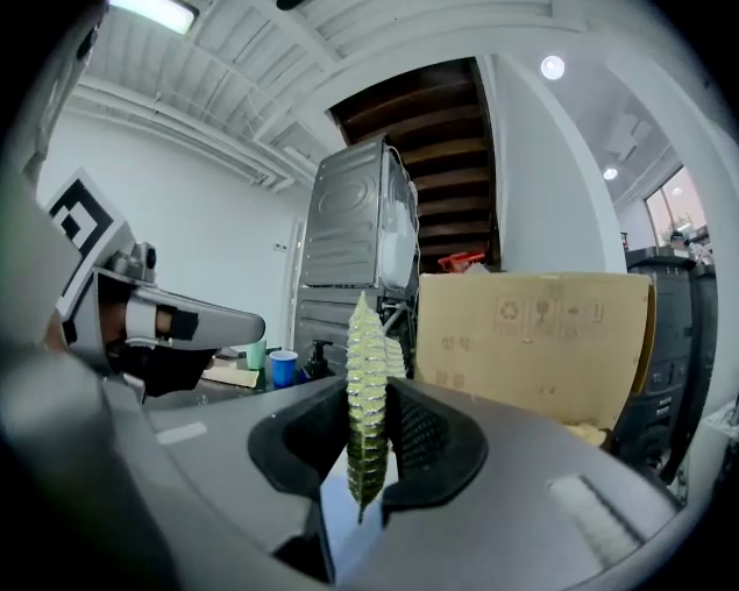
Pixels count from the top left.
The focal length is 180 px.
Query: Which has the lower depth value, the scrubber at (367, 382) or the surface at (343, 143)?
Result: scrubber at (367, 382)
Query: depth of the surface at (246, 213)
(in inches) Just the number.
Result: 71.8
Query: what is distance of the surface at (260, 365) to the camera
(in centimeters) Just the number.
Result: 48.2
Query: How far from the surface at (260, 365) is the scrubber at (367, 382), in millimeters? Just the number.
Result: 548
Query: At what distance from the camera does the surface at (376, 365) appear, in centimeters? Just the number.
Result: 9.5
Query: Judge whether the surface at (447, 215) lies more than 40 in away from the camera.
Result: yes
